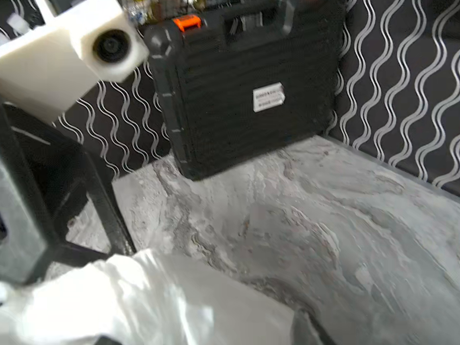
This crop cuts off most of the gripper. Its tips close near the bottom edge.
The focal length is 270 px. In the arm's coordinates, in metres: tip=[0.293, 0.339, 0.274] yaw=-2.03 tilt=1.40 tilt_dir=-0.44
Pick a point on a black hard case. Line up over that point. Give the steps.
Black hard case: at (209, 66)
Going straight down, the gripper lands: below the picture
Offset right in the picture ≈ -0.017 m
Offset up in the picture ≈ 0.413 m
Picture right, in the arm's axes = (cos(yaw), sin(yaw)) = (cos(-2.03), sin(-2.03)) = (-0.443, -0.896)
Picture up, in the arm's axes = (-sin(yaw), cos(yaw)) = (0.896, -0.443)
Move = offset right * picture right + offset up * picture up = -0.017 * (-0.443, -0.896) + 0.413 * (0.896, -0.443) = (0.378, -0.168) m
Goal = tip + move = (0.293, 0.339) + (0.378, -0.168) = (0.671, 0.171) m
Distance to move = sqrt(0.378^2 + (-0.168)^2) = 0.414 m
Already lined up (within 0.02 m)? 0.414 >= 0.02, so no
